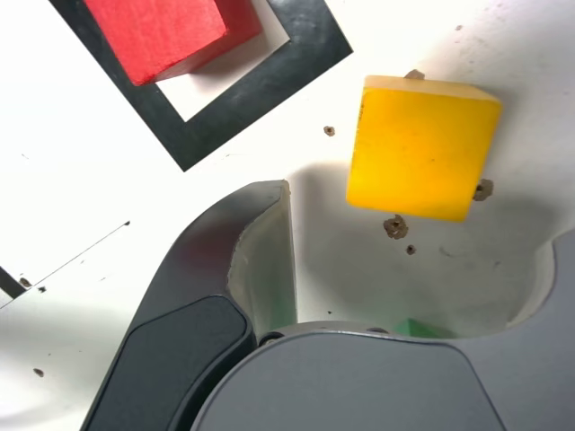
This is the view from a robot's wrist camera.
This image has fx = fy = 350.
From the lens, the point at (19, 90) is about 17.6 centimetres away.
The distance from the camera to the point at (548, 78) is 12.8 centimetres.
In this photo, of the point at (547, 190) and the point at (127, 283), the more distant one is the point at (127, 283).
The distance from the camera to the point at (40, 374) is 29.9 centimetres.
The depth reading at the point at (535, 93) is 13.1 centimetres.
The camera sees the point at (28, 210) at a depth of 21.3 centimetres.
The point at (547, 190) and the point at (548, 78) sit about 4.6 centimetres from each other.
